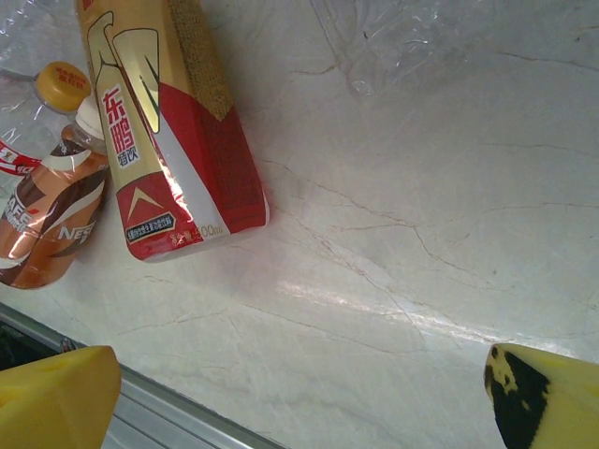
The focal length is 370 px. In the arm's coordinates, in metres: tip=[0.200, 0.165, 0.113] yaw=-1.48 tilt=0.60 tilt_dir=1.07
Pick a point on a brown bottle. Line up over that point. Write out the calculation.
Brown bottle: at (51, 214)
Going straight down, the gripper lands at: (404, 270)
Offset right in the picture ≈ -0.240 m
Offset up in the picture ≈ 0.022 m
Picture right, in the arm's axes = (cos(yaw), sin(yaw)) = (cos(-1.48), sin(-1.48)) = (0.091, -0.996)
Picture up, in the arm's axes = (-sin(yaw), cos(yaw)) = (0.996, 0.091)
Move = offset right × picture right + offset up × picture up = -0.240 × (0.091, -0.996) + 0.022 × (0.996, 0.091) = (0.000, 0.241) m
Goal = tip + move = (0.200, 0.165) + (0.000, 0.241) = (0.200, 0.406) m
Length of the move = √(0.000² + 0.241²) = 0.241 m
Lined up to begin with (within 0.02 m)? 0.241 ≥ 0.02, so no
